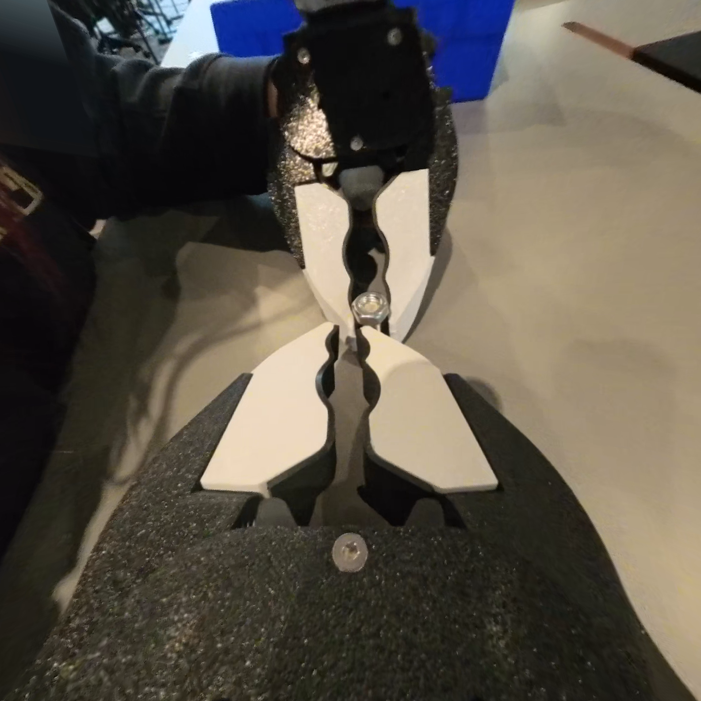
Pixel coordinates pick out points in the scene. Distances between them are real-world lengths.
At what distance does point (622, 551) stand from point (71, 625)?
6.86 inches

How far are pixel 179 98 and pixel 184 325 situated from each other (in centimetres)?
15.6

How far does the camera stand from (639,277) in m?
0.182

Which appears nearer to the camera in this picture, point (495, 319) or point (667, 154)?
point (495, 319)

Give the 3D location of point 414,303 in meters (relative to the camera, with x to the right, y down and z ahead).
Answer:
(0.034, -0.025, 0.159)

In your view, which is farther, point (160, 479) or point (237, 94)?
point (237, 94)

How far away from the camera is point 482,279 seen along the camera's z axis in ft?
0.653

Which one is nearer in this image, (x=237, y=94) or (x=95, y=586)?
(x=95, y=586)

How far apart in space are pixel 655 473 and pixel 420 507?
5.67 inches

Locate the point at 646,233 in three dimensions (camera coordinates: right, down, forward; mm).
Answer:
(200, -79, 199)

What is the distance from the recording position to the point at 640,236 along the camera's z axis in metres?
0.198

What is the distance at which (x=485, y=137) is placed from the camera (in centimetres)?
28.5

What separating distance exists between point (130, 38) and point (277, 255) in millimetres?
4960

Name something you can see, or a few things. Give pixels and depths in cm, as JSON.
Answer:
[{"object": "bolt", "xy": [370, 310], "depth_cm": 15.2}, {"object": "blue bin", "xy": [474, 49], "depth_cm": 28.2}, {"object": "beige table", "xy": [550, 303], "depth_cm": 18.2}]

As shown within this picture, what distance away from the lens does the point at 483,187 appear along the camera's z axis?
24.7cm

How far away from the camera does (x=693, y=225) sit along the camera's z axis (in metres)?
0.197

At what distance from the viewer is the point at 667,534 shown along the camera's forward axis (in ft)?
0.393

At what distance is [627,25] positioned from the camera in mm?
365
